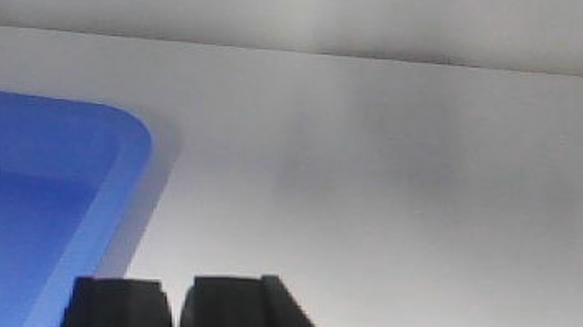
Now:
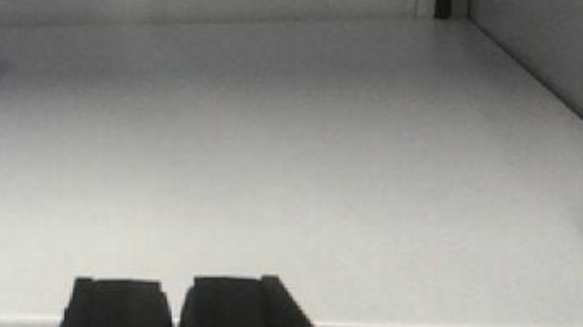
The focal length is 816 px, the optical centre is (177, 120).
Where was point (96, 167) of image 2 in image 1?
out of view
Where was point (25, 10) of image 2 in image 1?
[197, 23]
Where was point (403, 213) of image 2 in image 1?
out of view
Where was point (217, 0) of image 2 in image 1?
[419, 33]
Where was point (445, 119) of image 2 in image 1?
out of view
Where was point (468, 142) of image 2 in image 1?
out of view
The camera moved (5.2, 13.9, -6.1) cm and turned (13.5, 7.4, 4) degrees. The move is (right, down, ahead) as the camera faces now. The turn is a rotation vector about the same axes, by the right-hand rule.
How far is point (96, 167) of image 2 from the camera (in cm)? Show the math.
In image 1: out of view, so can't triangulate
Depth by eye ≈ 31.5 cm
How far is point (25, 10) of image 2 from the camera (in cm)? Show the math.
In image 1: (197, 23)
Lens distortion: small
With the camera's turn undone = (197, 23) rotated by (-13.5, -7.4, -4) degrees = (91, 219)
Parallax in y = 219 − 10 = 209 px
Pixels from centre = 219 − 120 = 99 px
Depth = (focal length × move down − pixels from centre × move ahead) / parallax = (816 × 13.9 − 99 × (-6.1)) / 209 = (11342.4 − (-603.9)) / 209 = 11946.3 / 209 = 57.2 cm
